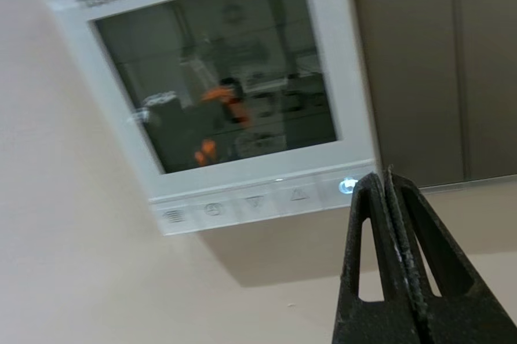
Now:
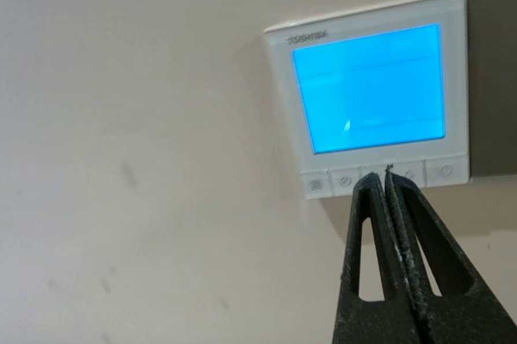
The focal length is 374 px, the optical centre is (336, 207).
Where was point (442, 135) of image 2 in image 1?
[338, 137]
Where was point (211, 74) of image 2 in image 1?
[3, 66]
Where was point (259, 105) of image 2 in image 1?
[85, 108]
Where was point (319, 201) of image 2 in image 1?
[197, 233]
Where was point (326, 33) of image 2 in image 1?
out of view
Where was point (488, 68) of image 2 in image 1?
[390, 36]
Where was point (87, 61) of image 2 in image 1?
out of view
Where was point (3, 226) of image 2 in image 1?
out of view
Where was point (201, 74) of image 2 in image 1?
out of view
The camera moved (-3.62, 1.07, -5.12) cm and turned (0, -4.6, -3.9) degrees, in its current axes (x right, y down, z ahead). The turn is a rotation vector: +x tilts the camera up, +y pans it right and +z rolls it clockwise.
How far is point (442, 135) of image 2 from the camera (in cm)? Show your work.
Match in image 1: (338, 137)
Lens distortion: small
With the camera's turn undone = (338, 137) rotated by (0, 4.6, 3.9) degrees = (373, 138)
Disparity in x = 373 − 442 = -69 px
Pixels from centre = 373 − 336 = 37 px
Depth = (focal length × move right − pixels from centre × move ahead) ÷ disparity = (374 × (-3.62) − 37 × (-5.12)) ÷ (-69) = (-1353.88 − (-189.44)) ÷ (-69) = -1164.44 ÷ (-69) = 16.9 cm
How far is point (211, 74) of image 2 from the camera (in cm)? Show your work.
Match in image 1: (3, 66)
Lens distortion: too large to triangulate
Depth by eye ≈ 18.3 cm
